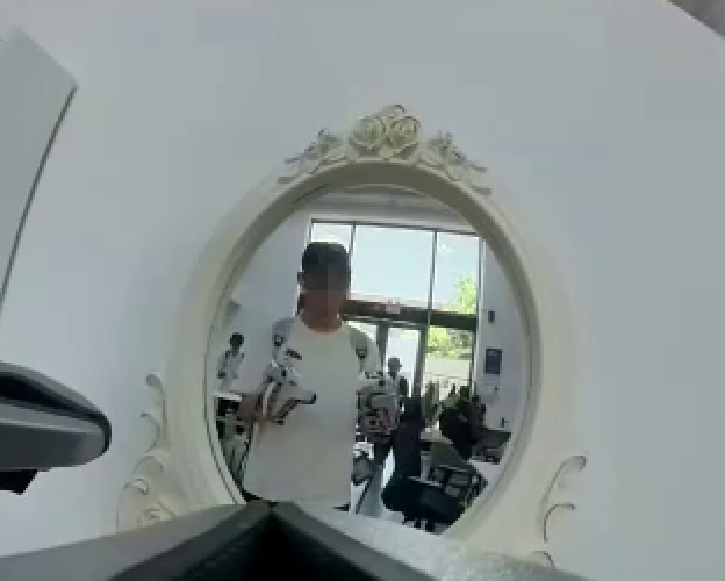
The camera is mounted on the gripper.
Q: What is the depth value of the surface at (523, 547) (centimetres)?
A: 36.1 cm
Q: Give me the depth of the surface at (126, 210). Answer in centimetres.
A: 53.1 cm
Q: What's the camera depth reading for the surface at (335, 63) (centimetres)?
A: 54.8 cm
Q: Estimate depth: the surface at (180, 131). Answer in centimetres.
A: 55.7 cm
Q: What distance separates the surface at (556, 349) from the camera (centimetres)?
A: 42.0 cm
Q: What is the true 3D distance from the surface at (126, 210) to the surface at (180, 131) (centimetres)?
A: 17.4 cm
